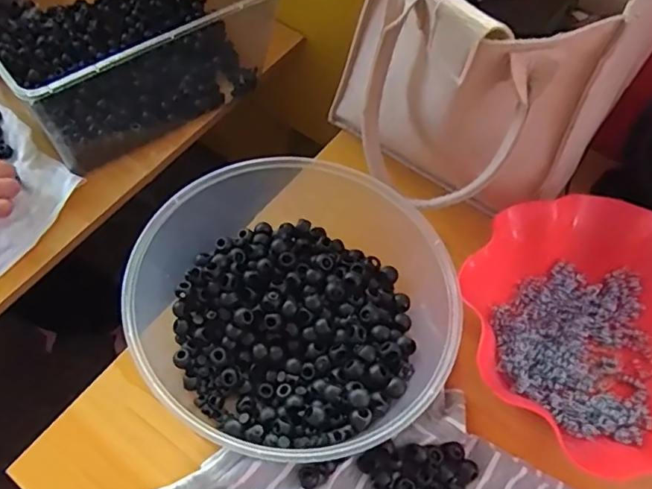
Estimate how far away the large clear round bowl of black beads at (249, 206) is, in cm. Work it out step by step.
Edge pixels: (120, 309), (461, 309)
True size ~ 25.9 cm
Apparent size = 461 - 120 = 341 px
Focal length ~ 540 px
Distance = focal length * true size / apparent size = 540 * 25.9 / 341 = 41.0 cm
